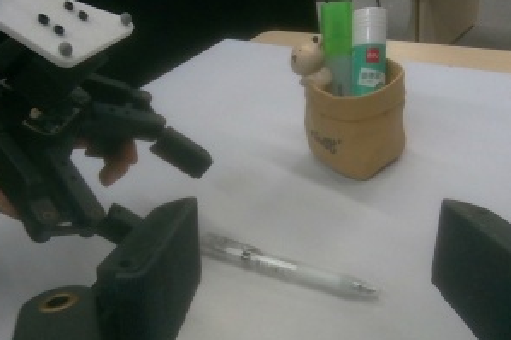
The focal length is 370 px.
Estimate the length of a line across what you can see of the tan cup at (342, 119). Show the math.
Actual size ≈ 7.7 cm
Edge pixels: (305, 119), (402, 119)
Size in the image = 402 - 305 = 97 px
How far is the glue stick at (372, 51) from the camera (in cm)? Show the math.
Actual size ≈ 2.3 cm
Edge pixels: (352, 51), (385, 51)
Size in the image = 385 - 352 = 33 px
Depth = focal length * actual size / size in the image = 370 * 2.3 / 33 = 25.8 cm
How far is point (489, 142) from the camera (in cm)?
30.5
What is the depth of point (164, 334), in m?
0.074
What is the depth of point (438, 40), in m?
1.810
